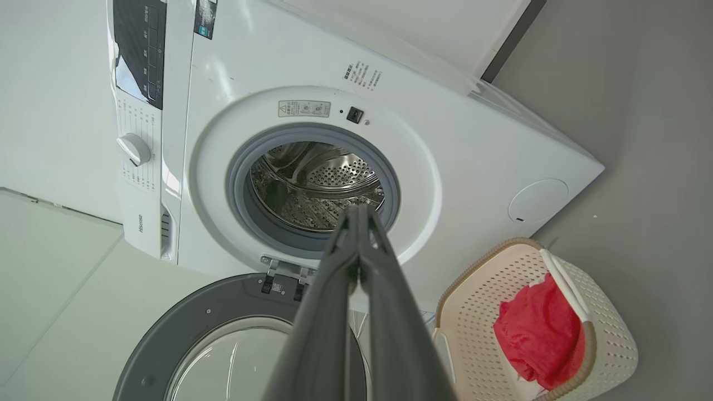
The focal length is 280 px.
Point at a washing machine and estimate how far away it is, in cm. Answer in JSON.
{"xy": [281, 127], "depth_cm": 45.6}
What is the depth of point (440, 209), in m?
0.53
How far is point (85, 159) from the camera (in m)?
1.09
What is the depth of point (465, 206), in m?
0.53
